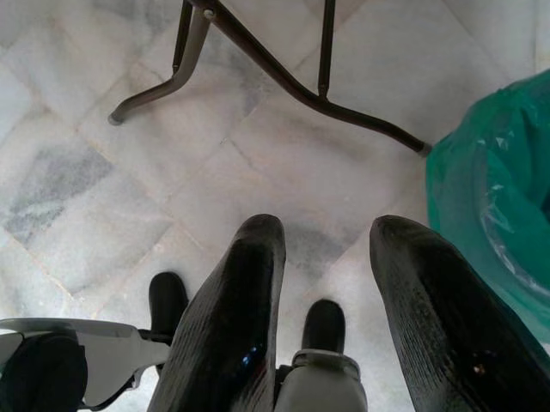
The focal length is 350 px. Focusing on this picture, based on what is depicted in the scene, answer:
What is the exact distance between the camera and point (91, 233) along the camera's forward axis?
0.705 metres

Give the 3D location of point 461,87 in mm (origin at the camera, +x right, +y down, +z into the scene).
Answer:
(368, -231, 680)

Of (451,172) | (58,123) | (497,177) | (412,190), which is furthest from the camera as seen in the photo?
(58,123)

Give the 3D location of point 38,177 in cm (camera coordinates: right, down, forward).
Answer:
(-51.1, -5.7, 74.2)

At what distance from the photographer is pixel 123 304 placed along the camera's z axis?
674 millimetres

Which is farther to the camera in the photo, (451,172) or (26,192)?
(26,192)

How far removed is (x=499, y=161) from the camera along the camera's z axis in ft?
1.177

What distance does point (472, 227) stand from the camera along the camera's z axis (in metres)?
0.377

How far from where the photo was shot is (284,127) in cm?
69.4

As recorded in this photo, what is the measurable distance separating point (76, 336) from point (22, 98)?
673mm

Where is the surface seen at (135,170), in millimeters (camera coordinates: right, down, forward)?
(-290, -69, 717)

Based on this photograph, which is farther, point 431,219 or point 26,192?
point 26,192

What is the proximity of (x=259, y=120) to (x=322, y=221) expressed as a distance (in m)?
0.240

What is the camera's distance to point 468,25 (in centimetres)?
70.3

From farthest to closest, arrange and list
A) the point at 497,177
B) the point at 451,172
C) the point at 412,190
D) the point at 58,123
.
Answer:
1. the point at 58,123
2. the point at 412,190
3. the point at 451,172
4. the point at 497,177

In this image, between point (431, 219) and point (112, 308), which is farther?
point (112, 308)

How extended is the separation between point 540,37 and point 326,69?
0.481m

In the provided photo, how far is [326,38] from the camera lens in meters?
0.566

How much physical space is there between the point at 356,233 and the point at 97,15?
0.768m

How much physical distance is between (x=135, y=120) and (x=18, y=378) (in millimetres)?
551

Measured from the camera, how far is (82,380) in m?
0.355

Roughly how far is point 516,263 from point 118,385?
1.554 ft

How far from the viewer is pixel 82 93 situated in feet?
2.514
